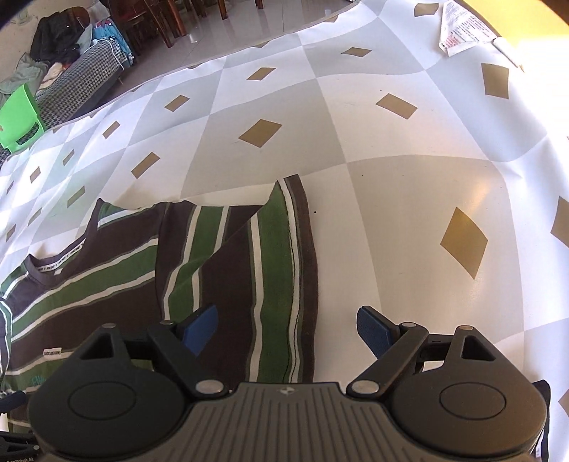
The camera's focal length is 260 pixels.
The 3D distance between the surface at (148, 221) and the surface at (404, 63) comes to forty-two centimetres.
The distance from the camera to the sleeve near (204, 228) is twenty-two centimetres.
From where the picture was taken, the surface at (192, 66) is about forty-nine centimetres away.
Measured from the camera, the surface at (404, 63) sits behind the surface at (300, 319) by fourteen centimetres.
